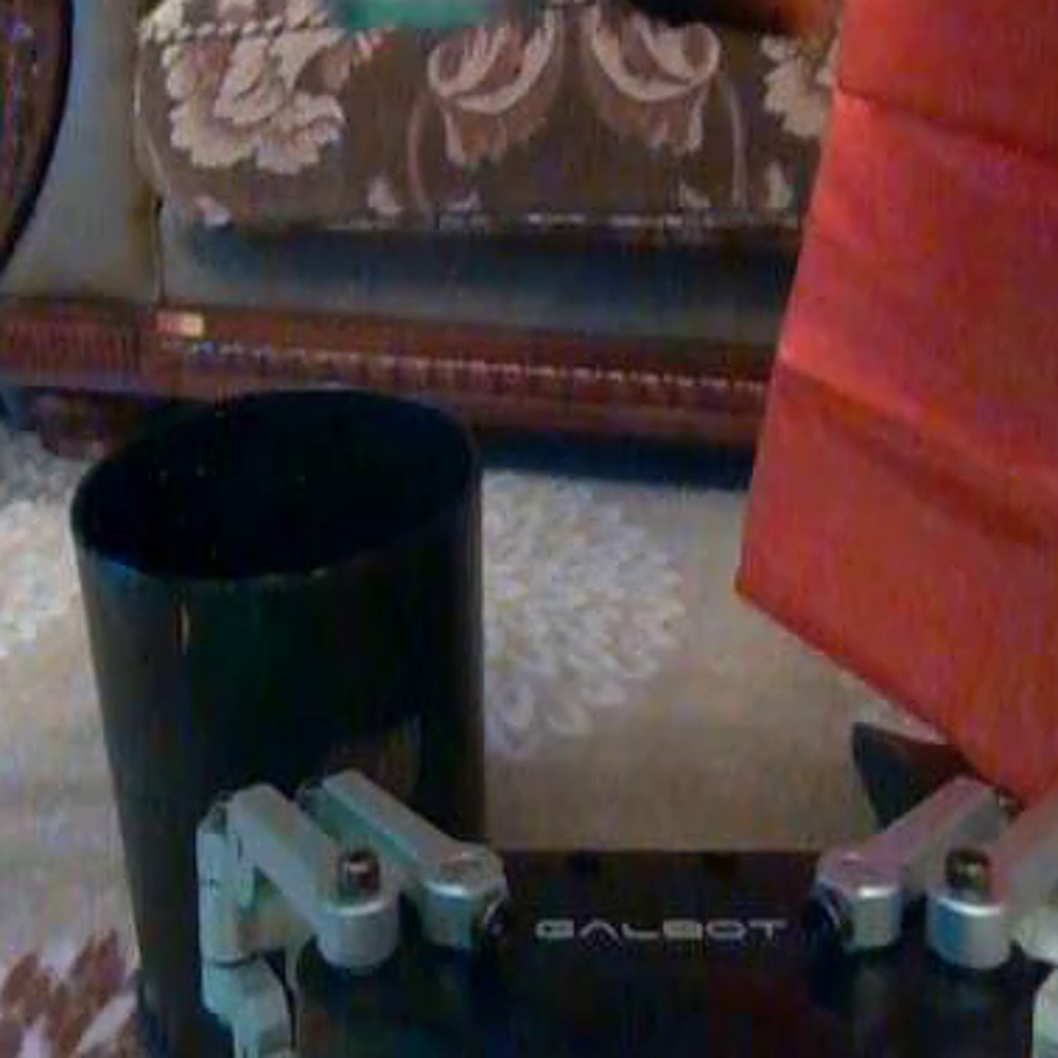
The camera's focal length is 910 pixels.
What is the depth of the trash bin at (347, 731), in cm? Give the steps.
Real span ≈ 19.2 cm
Opposite edges: (111, 764), (480, 713)
Span in pixels = √((480 - 111)² + (764 - 713)²) = 373 px
Depth = focal length × real span / span in pixels = 910 × 19.2 / 373 = 46.8 cm
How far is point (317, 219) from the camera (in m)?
0.952
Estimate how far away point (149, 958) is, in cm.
49.9
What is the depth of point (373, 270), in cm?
103.3
